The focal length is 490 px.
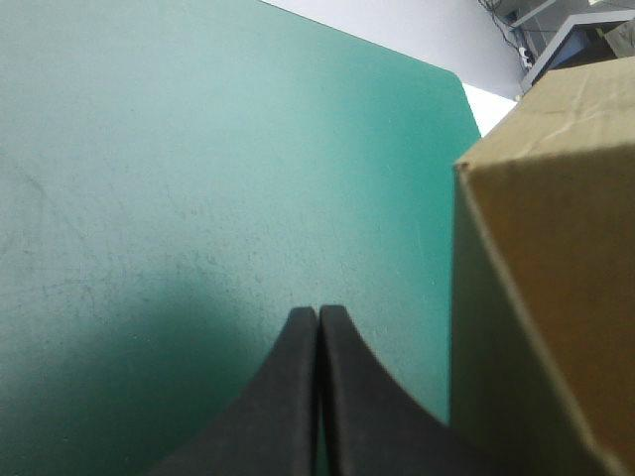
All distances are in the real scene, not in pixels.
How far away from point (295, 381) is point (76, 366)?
0.981 ft

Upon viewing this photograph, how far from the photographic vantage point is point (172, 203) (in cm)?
42.2

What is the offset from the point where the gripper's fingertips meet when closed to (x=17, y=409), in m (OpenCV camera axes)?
(-0.180, 0.087, 0.178)

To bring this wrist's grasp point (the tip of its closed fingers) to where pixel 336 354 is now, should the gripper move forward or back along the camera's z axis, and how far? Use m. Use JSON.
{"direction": "back", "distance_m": 0.028}

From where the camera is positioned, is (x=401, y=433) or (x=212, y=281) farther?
(x=212, y=281)

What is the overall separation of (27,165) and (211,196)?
5.88 inches

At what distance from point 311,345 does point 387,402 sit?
2.3 cm

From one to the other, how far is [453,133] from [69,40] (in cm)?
61.5

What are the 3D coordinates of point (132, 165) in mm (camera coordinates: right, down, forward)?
(-151, -40, 410)

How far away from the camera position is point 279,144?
539mm

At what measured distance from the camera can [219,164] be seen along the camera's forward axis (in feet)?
1.552

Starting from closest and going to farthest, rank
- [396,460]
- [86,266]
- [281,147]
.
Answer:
1. [396,460]
2. [86,266]
3. [281,147]

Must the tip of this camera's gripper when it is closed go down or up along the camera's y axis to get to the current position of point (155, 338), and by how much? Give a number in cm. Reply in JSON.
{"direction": "down", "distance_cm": 6.2}

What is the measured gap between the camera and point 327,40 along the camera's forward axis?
0.683 metres

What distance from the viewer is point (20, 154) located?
35.3 centimetres

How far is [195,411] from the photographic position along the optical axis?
36.8 centimetres

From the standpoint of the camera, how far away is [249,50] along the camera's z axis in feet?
1.850

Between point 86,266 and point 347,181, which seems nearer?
point 86,266

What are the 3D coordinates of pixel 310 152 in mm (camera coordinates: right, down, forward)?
(-4, -71, 569)

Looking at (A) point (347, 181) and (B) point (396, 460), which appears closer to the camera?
(B) point (396, 460)

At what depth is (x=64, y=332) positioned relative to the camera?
0.333m

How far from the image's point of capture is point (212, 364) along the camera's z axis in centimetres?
39.1

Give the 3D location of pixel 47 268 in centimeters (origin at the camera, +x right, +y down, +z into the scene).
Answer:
(-18.3, 3.8, 34.0)

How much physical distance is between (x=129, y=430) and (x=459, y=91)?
809mm

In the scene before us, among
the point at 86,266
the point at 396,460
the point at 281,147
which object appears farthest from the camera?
the point at 281,147

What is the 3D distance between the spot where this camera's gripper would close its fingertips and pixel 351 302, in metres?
0.402

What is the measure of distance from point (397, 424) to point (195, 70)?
0.479 meters
